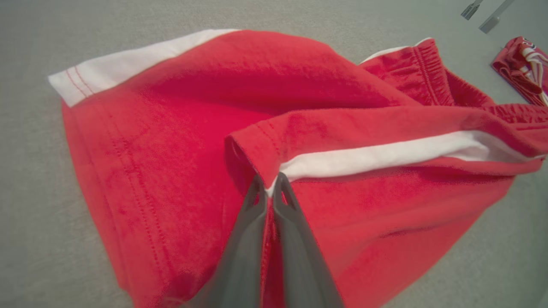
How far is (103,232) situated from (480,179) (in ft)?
0.794

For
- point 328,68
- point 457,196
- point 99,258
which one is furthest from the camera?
point 457,196

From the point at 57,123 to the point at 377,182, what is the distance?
0.196 m

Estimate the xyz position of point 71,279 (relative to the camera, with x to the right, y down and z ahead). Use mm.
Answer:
(-88, 50, 86)

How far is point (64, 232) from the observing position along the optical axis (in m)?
0.093

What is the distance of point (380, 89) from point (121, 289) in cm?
17.1

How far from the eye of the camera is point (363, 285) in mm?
110

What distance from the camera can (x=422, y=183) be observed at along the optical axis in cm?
14.4

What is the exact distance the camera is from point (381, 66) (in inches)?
6.42

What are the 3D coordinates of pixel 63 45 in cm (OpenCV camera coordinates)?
(-15.5, -8.8, 14.5)

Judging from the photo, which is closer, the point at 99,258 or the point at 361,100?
the point at 99,258

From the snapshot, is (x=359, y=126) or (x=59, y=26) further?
(x=59, y=26)

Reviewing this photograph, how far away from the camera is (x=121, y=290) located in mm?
90

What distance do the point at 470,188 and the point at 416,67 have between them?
0.099m

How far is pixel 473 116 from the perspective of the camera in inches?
5.25

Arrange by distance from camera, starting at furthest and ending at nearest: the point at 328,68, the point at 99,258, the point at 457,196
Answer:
the point at 457,196, the point at 328,68, the point at 99,258

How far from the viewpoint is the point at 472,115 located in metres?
0.133

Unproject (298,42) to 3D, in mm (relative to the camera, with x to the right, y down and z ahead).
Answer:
(14, -70, 119)

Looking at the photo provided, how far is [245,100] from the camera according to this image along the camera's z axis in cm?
12.6

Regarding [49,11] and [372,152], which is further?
[49,11]

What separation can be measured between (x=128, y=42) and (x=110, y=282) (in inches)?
6.44

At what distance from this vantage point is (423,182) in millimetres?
144
